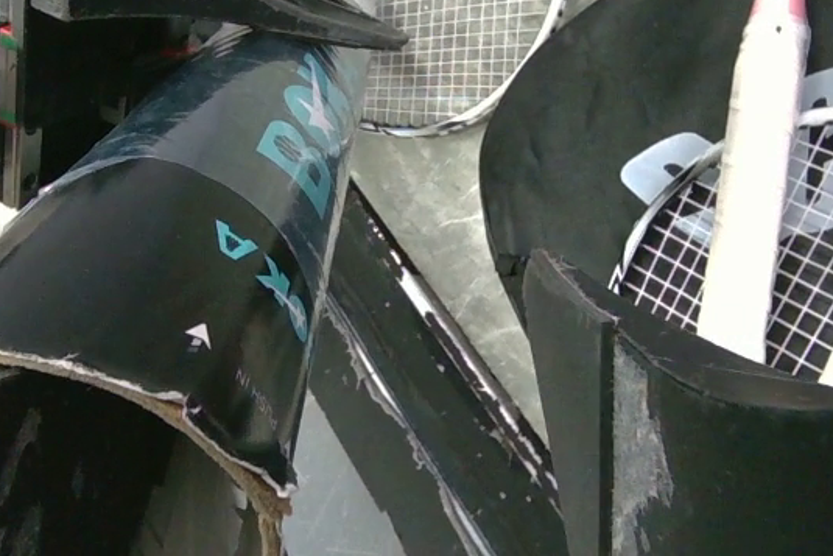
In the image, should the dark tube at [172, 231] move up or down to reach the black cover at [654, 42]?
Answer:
Up.
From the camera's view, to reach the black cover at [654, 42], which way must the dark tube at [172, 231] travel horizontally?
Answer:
Right.
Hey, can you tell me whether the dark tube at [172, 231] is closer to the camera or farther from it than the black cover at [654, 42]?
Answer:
Closer.
